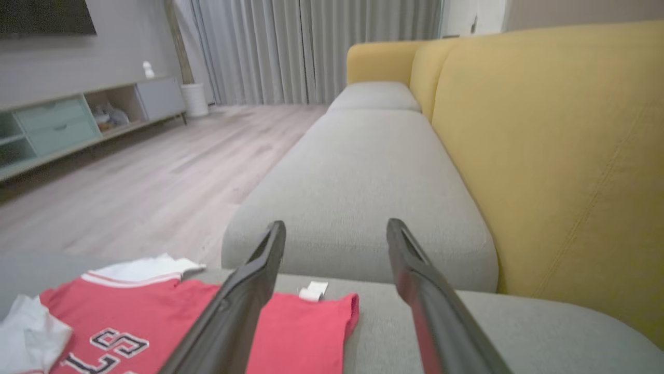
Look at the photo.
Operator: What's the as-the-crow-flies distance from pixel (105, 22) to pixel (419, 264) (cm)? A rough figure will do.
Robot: Roughly 325 cm.
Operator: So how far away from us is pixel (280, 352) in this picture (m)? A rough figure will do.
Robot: 0.26 m.
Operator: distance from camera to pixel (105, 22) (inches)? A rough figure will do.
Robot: I'd say 82 in.
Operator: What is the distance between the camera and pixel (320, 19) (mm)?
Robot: Somewhere near 2910 mm.
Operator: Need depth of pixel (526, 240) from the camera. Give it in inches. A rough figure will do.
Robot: The camera is 17 in from pixel (526, 240).
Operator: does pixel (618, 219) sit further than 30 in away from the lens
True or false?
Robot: False
